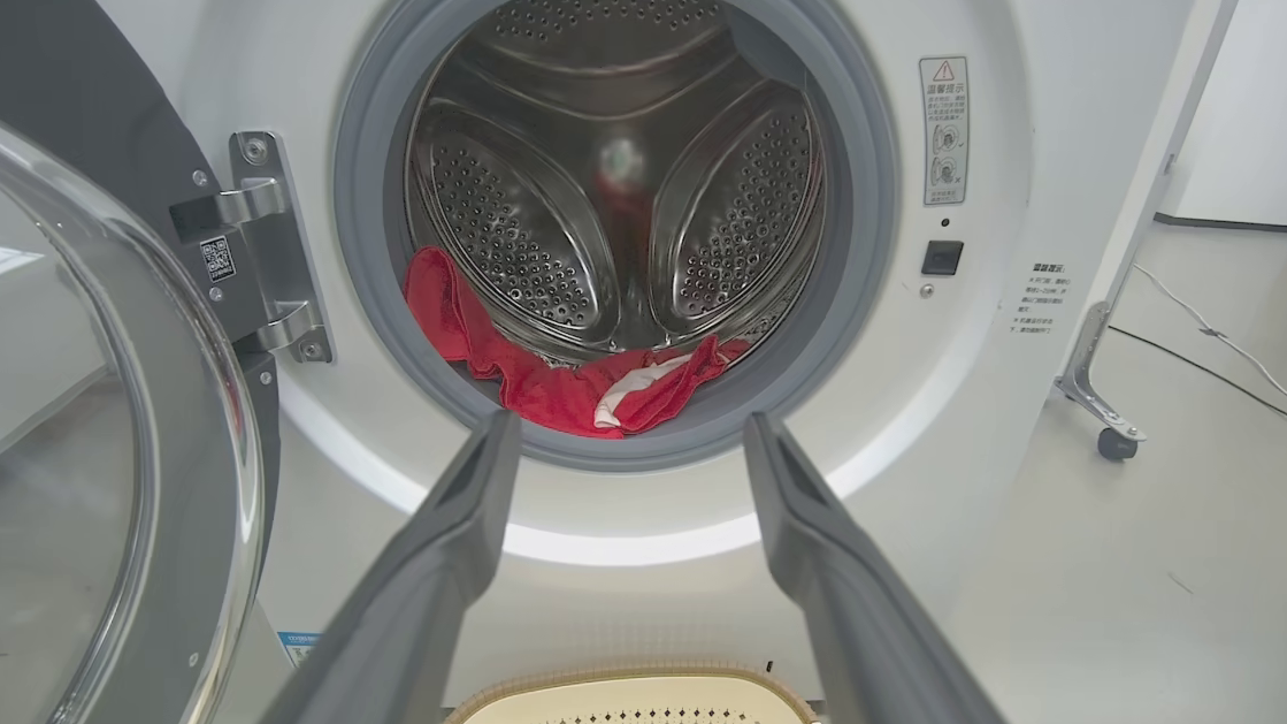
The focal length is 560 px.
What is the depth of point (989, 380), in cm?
36.1
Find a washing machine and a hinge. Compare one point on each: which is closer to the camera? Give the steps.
Washing machine: at (705, 180), depth ≈ 62.1 cm
Hinge: at (255, 208), depth ≈ 29.1 cm
Compare the depths: 29.1 < 62.1
Closer to the camera: hinge
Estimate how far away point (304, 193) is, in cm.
30.1
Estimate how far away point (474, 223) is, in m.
0.643
